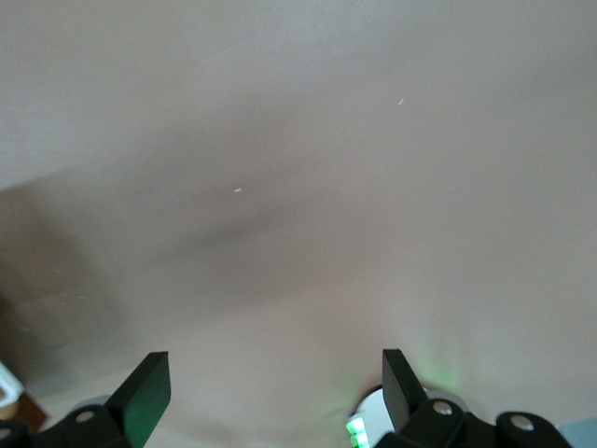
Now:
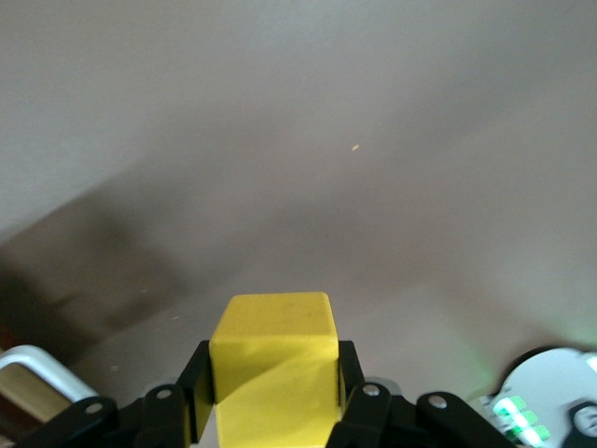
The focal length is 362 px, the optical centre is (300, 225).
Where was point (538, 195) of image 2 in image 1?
[393, 254]
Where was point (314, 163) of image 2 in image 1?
[204, 196]
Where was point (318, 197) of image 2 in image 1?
[205, 222]
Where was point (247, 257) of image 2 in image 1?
[144, 259]
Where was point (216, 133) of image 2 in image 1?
[125, 159]
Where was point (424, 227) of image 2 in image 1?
[294, 262]
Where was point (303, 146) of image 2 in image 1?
[195, 181]
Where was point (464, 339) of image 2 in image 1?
[327, 360]
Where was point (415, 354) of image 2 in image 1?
[284, 365]
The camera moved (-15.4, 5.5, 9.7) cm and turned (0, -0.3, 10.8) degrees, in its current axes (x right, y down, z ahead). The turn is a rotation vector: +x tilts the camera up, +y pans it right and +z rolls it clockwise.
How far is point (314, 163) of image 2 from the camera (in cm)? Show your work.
Same point in image 1: (204, 196)
Lens distortion: small
Corrected for the turn = (204, 196) rotated by (0, 0.3, -10.8) degrees = (202, 214)
Parallax in x = 202 - 314 = -112 px
Pixels from centre = 202 - 300 = -98 px
Depth = (focal length · move right - pixels from centre · move ahead) / parallax = (362 · (-15.4) - (-98) · 9.7) / (-112) = (-5574.8 - (-950.6)) / (-112) = -4624.2 / (-112) = 41.3 cm
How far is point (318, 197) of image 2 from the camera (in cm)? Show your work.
Same point in image 1: (205, 222)
Lens distortion: small
Corrected for the turn = (205, 222) rotated by (0, 0.3, -10.8) degrees = (208, 240)
Parallax in x = 208 - 318 = -110 px
Pixels from centre = 208 - 300 = -92 px
Depth = (focal length · move right - pixels from centre · move ahead) / parallax = (362 · (-15.4) - (-92) · 9.7) / (-110) = (-5574.8 - (-892.4)) / (-110) = -4682.4 / (-110) = 42.6 cm
